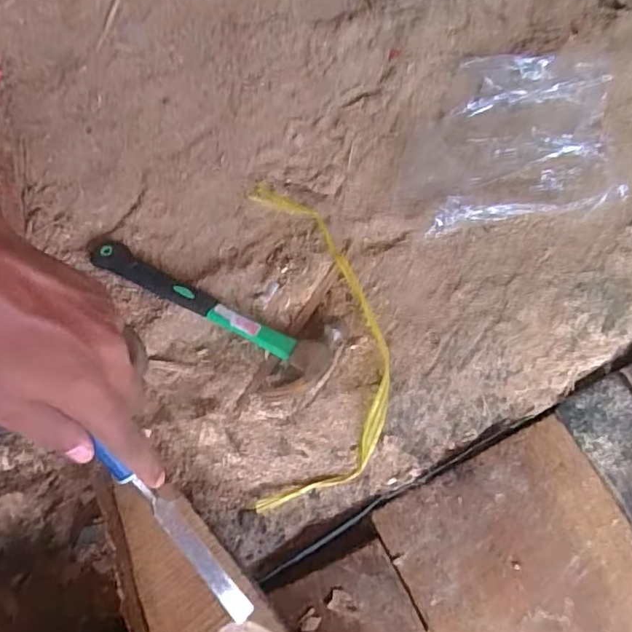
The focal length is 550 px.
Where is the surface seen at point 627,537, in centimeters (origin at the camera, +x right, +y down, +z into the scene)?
(25.5, 18.1, 44.7)

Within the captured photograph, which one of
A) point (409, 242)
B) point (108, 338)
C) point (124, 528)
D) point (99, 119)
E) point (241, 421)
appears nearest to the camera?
point (108, 338)

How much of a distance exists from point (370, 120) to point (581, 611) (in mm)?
516

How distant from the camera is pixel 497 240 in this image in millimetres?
553

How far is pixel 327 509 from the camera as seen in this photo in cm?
46.3

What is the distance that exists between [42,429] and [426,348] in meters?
0.326

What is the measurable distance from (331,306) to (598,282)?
0.835ft

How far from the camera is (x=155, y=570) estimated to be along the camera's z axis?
421 millimetres

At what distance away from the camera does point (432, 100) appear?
2.039 feet

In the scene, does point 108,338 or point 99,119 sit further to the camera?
point 99,119

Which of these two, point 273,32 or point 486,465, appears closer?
point 486,465

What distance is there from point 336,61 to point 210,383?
1.366 ft

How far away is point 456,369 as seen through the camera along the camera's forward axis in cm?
49.3

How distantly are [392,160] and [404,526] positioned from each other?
0.372 m

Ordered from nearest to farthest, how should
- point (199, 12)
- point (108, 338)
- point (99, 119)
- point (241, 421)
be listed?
point (108, 338)
point (241, 421)
point (99, 119)
point (199, 12)

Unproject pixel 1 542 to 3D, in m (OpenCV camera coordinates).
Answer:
(-0.268, 0.193, 0.473)

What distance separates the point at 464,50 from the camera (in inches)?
25.56

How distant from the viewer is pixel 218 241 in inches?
22.40

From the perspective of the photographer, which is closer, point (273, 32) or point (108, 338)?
point (108, 338)

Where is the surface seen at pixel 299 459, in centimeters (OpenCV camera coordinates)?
(-1.4, 12.4, 47.4)

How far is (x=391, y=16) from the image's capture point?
66.6cm

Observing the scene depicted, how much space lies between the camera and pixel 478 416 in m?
0.487

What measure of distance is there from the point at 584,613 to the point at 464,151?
446 mm
